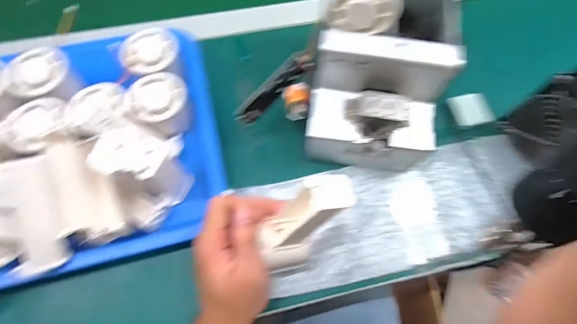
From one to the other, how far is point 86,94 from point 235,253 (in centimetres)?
23.3

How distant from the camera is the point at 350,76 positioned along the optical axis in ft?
1.19

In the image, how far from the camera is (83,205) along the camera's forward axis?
34.9 centimetres

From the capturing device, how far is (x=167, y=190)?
1.300ft

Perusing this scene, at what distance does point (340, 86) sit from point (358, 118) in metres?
0.04

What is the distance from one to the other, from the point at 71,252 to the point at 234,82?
272mm

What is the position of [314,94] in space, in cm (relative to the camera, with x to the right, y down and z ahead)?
(2.8, -7.0, 36.1)

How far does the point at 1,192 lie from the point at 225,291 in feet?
0.73

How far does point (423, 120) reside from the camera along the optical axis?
1.167 feet

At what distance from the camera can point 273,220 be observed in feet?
1.10

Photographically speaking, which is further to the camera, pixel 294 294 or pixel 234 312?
pixel 294 294

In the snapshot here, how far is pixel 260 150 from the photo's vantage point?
0.44m

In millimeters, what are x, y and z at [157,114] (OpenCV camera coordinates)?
(-139, -51, 376)

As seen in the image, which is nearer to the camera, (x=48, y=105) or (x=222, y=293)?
(x=222, y=293)

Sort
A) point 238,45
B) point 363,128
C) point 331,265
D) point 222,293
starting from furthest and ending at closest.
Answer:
point 238,45 > point 331,265 > point 363,128 > point 222,293

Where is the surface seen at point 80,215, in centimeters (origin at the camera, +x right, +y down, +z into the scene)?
(-20.0, 5.1, 34.7)

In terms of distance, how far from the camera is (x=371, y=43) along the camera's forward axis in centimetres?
30.8

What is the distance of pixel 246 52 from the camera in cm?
46.8

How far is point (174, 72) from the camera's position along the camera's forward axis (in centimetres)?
40.2

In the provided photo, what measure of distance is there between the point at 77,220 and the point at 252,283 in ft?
0.59

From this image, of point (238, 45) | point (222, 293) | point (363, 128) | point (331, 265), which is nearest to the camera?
point (222, 293)

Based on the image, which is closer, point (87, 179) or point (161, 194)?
point (87, 179)

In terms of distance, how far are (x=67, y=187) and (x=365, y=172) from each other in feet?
1.03
